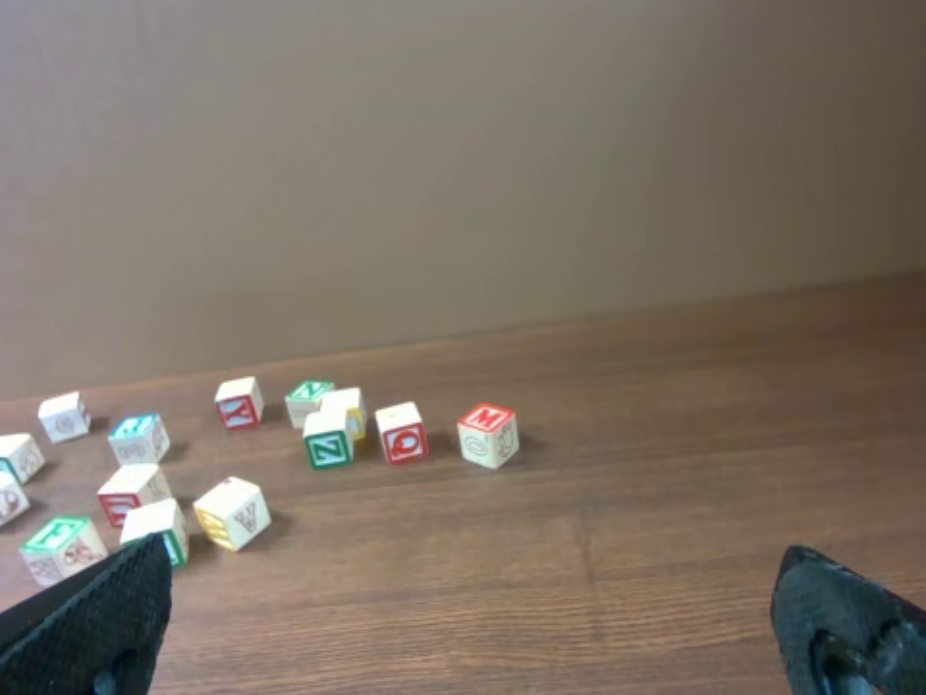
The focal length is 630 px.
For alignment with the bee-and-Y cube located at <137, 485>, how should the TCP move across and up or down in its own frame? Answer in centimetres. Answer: left: 22.6 and down: 18.7
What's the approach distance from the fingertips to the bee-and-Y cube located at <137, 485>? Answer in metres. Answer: 0.266
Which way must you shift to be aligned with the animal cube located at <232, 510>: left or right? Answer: left
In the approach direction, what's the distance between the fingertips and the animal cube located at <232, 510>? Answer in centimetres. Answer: 23.2
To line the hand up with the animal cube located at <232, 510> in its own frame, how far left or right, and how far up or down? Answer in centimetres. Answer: left: 14.8 and down: 17.9
